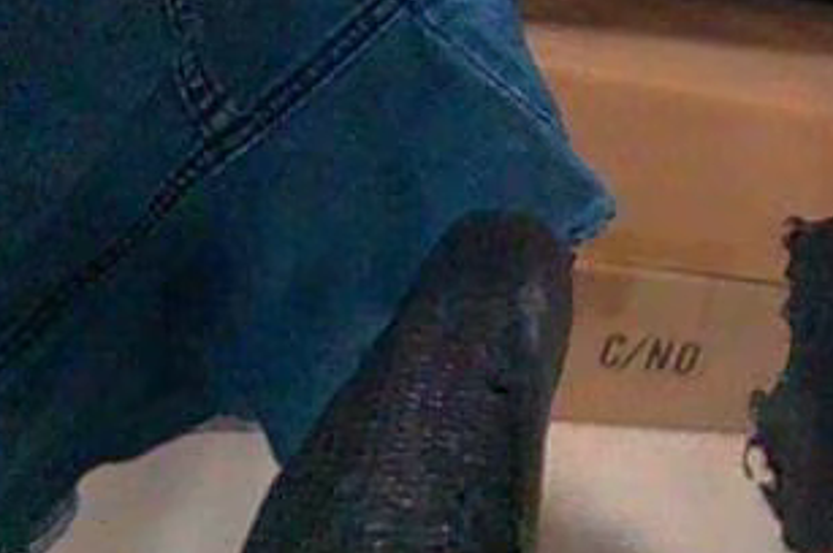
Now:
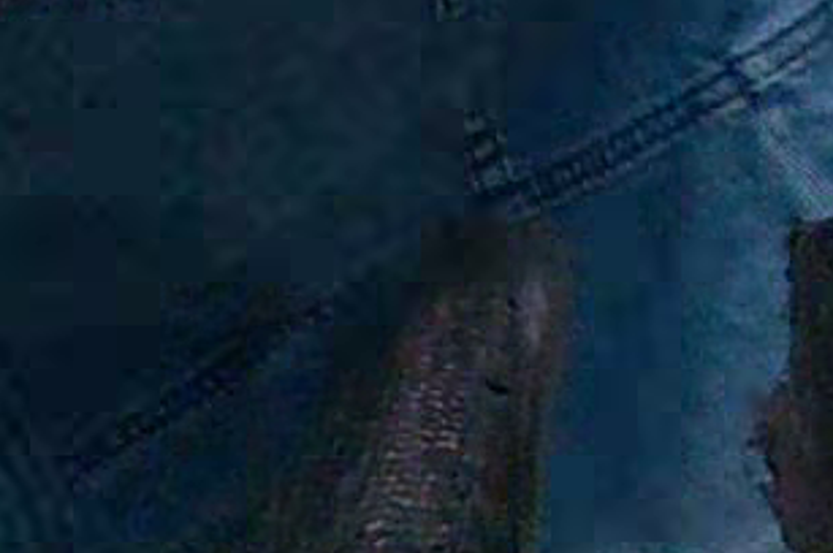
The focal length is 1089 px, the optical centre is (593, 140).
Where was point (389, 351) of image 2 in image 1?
on the gripper
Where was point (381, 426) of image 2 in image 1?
on the gripper
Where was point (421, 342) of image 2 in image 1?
on the gripper
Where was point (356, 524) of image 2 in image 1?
on the gripper
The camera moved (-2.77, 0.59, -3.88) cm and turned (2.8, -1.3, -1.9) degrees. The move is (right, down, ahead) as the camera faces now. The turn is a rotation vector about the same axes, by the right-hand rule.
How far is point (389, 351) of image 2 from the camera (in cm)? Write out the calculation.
Same point in image 1: it moves with the camera, so can't triangulate
Depth by eye ≈ 7.1 cm
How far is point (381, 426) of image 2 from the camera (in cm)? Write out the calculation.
Same point in image 1: it moves with the camera, so can't triangulate
Depth by eye ≈ 6.5 cm
